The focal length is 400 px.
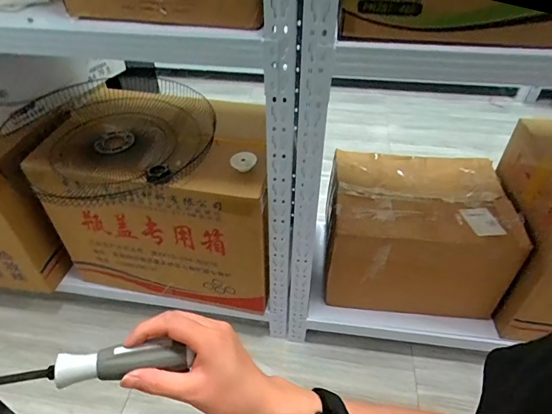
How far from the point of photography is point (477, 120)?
6.781 feet

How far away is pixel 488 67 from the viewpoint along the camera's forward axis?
1.996ft

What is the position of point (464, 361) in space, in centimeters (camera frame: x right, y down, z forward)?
(55.9, 45.9, 120.0)

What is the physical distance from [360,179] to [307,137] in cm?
46.5

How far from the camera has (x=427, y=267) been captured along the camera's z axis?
3.438ft

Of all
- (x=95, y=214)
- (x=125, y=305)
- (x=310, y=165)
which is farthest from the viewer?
(x=125, y=305)

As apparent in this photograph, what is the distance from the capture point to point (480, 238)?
0.976 m

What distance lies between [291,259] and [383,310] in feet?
1.231

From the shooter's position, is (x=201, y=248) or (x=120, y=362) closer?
(x=120, y=362)

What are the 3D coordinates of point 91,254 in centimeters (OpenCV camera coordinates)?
(-54.0, 13.8, 117.1)

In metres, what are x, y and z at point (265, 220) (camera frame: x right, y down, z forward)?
(-0.025, 0.032, 0.945)

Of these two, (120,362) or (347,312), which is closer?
(120,362)

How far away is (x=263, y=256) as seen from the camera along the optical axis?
102.8cm

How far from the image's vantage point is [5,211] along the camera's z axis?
1026mm

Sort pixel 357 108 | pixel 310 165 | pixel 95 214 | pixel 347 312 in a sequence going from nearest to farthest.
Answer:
pixel 310 165 < pixel 95 214 < pixel 347 312 < pixel 357 108

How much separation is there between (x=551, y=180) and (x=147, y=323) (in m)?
0.976

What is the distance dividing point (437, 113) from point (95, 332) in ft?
6.071

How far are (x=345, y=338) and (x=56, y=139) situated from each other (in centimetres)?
97.0

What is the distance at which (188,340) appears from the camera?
1.135 ft

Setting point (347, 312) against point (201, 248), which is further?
point (347, 312)

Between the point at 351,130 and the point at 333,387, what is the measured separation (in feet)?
4.466

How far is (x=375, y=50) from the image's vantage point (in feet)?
2.041

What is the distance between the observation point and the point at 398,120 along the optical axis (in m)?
2.166
